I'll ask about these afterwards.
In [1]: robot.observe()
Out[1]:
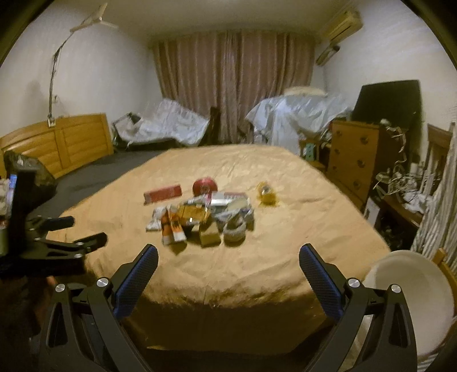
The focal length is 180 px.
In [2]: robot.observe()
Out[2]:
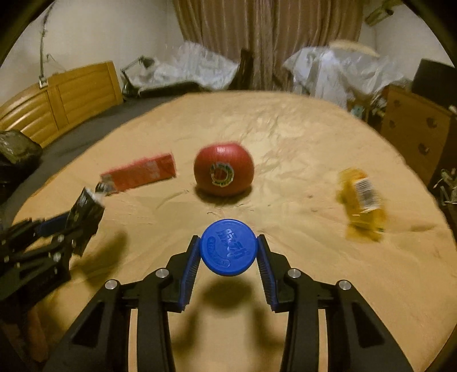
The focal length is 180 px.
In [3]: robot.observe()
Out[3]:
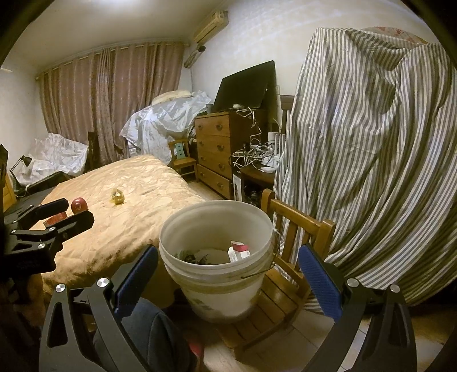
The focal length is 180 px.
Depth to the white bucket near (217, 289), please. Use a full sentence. The distance between the lens and the white bucket near (217, 289) is 0.271 metres.
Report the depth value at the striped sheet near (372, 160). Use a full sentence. The camera sees the striped sheet near (372, 160) at a depth of 0.455 metres.
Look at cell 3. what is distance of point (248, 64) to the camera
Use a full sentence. The estimated depth of point (248, 64) from the camera is 1.420 metres.
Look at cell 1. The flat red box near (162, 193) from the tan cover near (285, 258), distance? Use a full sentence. The estimated distance from the tan cover near (285, 258) to the flat red box near (162, 193) is 0.425 metres.
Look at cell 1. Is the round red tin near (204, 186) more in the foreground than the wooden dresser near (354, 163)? yes
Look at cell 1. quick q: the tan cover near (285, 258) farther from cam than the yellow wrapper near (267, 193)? no
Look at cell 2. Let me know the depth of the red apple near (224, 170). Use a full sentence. As far as I can tell, the red apple near (224, 170) is 0.184 metres from the camera.
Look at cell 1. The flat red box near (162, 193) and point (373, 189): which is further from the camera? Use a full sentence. Measured from the camera, the farther of the flat red box near (162, 193) and point (373, 189) is point (373, 189).
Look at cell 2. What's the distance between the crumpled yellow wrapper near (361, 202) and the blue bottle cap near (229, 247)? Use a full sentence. The distance of the crumpled yellow wrapper near (361, 202) from the blue bottle cap near (229, 247) is about 0.168 metres.
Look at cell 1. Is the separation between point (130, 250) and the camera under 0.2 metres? no
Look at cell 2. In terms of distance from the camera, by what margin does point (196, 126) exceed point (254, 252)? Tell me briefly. The extra depth of point (196, 126) over point (254, 252) is 0.378 metres.
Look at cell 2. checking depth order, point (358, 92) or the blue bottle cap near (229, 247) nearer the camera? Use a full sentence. Of the blue bottle cap near (229, 247) and point (358, 92), the one nearer the lens is the blue bottle cap near (229, 247).
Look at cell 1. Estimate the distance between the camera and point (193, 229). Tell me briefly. Looking through the camera, point (193, 229) is about 0.383 metres away.
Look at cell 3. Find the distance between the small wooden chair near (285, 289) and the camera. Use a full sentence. Relative to the camera, the small wooden chair near (285, 289) sits at a depth of 0.455 metres.
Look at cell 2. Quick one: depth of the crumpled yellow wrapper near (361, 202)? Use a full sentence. The crumpled yellow wrapper near (361, 202) has a depth from the camera of 0.162 metres.
